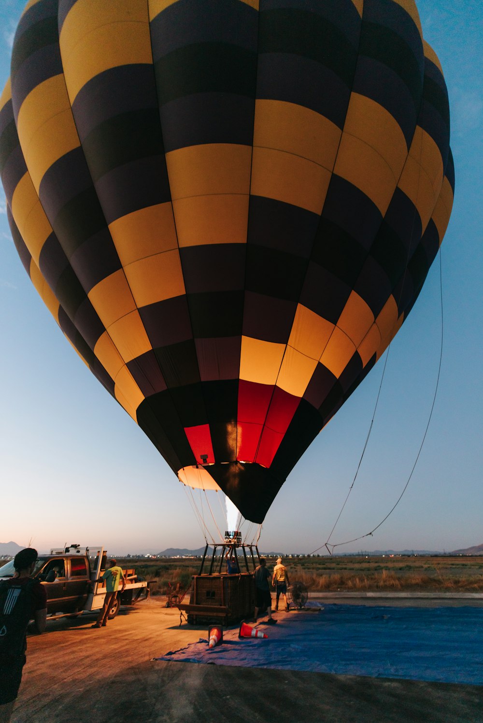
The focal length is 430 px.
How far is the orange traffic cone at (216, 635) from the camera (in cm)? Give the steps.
Edges: (214, 625), (214, 647)
Real size ≈ 30.0 cm
Apparent size = 647 - 625 = 22 px
Depth = focal length · real size / apparent size = 430 · 30.0 / 22 = 586.4 cm
